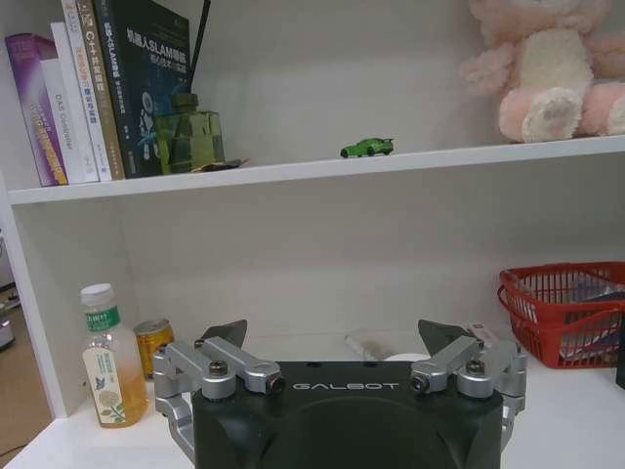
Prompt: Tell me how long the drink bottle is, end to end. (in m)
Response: 0.208 metres

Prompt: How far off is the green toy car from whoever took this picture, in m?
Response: 0.534 metres

